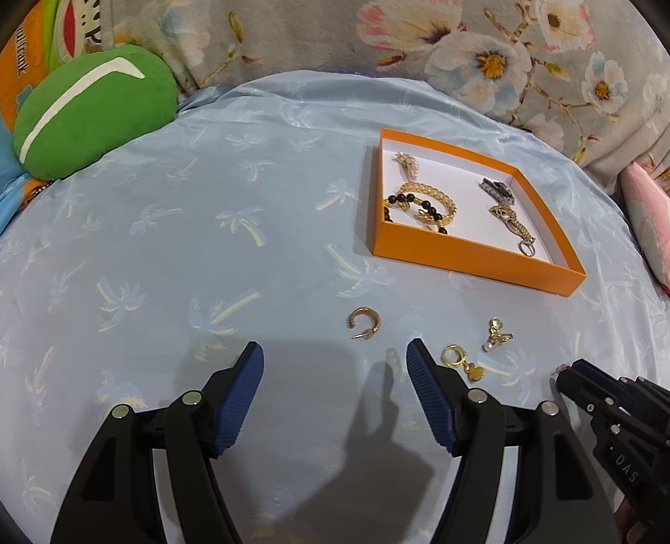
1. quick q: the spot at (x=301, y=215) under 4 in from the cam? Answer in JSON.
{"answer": false}
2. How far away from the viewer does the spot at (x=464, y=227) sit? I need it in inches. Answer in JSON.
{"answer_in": 9.0}
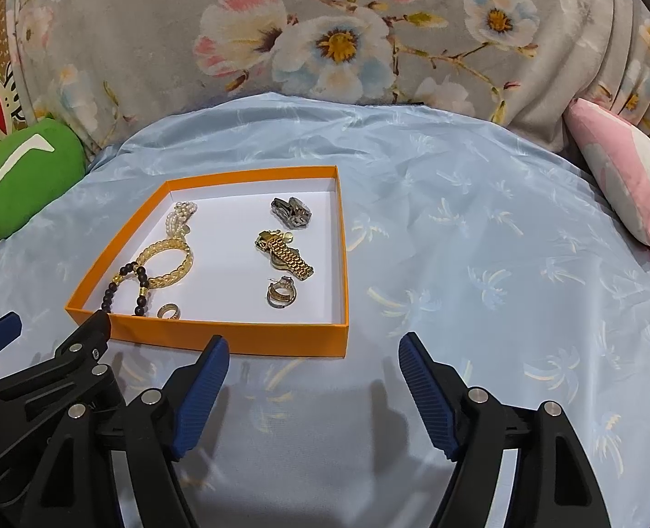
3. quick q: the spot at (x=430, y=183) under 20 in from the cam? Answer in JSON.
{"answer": true}
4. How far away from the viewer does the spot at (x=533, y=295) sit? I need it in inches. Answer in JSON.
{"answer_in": 7.3}
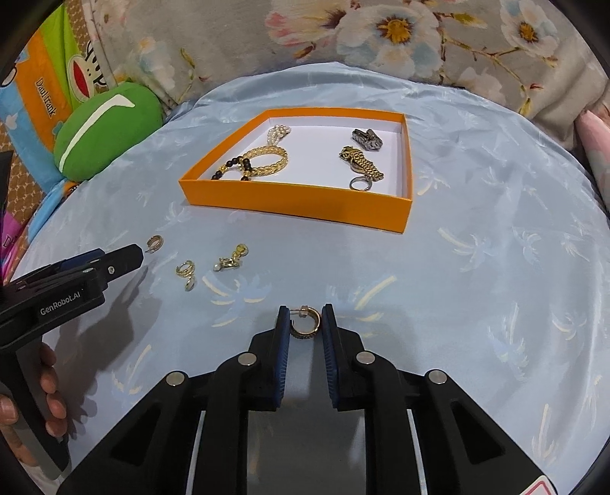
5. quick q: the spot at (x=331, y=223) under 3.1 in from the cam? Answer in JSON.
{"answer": false}
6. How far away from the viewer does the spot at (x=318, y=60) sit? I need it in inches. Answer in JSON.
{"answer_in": 14.9}
